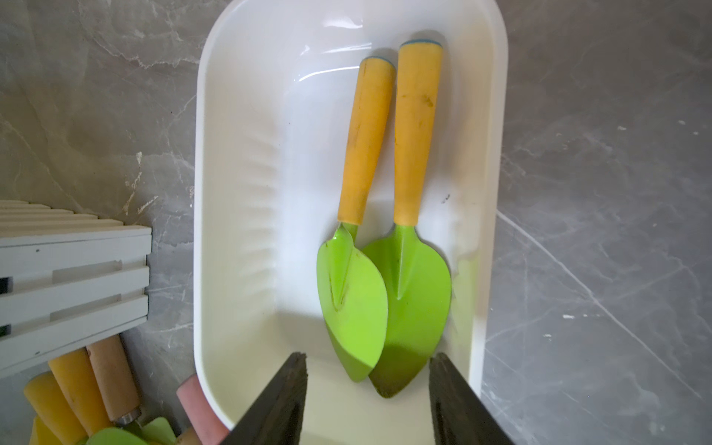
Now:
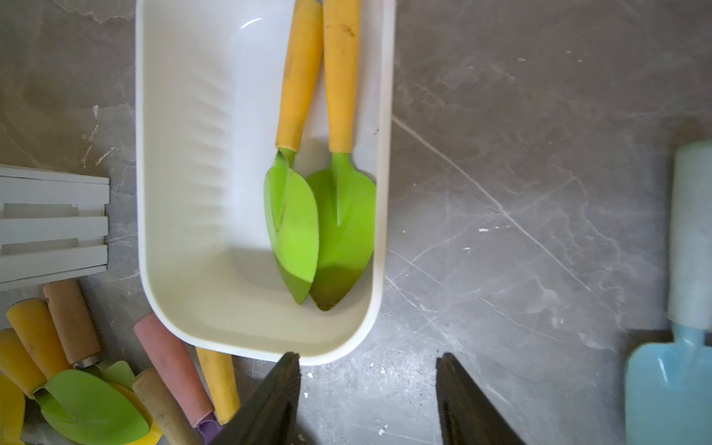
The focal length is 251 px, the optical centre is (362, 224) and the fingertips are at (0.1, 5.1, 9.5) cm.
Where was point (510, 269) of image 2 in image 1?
[600, 364]
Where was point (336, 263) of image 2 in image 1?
[397, 343]
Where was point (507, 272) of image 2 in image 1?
[596, 366]
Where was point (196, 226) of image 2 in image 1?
[247, 295]
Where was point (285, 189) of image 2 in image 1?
[348, 269]
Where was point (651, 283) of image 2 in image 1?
out of view
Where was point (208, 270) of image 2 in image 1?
[256, 339]
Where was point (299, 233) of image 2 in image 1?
[363, 317]
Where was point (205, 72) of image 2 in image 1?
[259, 132]
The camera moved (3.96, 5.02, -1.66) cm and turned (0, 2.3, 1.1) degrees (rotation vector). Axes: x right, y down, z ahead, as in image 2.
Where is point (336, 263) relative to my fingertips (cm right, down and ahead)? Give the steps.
Match in image 1: (397, 343)
Lens distortion: small
With the camera's turn undone = (397, 343) rotated by (0, -2.3, -1.1) degrees = (389, 342)
Disparity in y = 342 - 263 = 79 px
Pixels from centre = 342 - 224 = 118 px
Depth = (focal length × move down - pixels from centre × move ahead) / disparity = (251 × 5.02 - 118 × (-1.66)) / 79 = (1260.02 - (-195.88)) / 79 = 1455.9 / 79 = 18.4 cm
Right of the camera ≈ -1.9 cm
Down from the camera ≈ 2.7 cm
From the fingertips = (right, down, depth) - fingertips = (-1.9, 2.7, 18.4) - (0.1, 5.1, 9.5) = (-2.0, -2.4, 8.9) cm
Would the fingertips close on that exact spot? no
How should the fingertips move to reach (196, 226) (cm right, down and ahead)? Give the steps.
Match in image 1: (247, 295)
Lens distortion: small
With the camera's turn undone = (247, 295) rotated by (0, -2.3, -1.1) degrees = (236, 299)
Disparity in y = 299 - 226 = 73 px
Pixels from centre = 299 - 224 = 75 px
Depth = (focal length × move down - pixels from centre × move ahead) / disparity = (251 × 5.02 - 75 × (-1.66)) / 73 = (1260.02 - (-124.5)) / 73 = 1384.52 / 73 = 19.0 cm
Right of the camera = (x - centre x) × depth / focal length = (196 - 362) × 19.0 / 251 = -12.6 cm
Down from the camera = (y - centre y) × depth / focal length = (226 - 224) × 19.0 / 251 = 0.2 cm
From the fingertips = (right, down, depth) - fingertips = (-12.6, 0.2, 19.0) - (0.1, 5.1, 9.5) = (-12.7, -4.9, 9.5) cm
Would the fingertips close on that exact spot? no
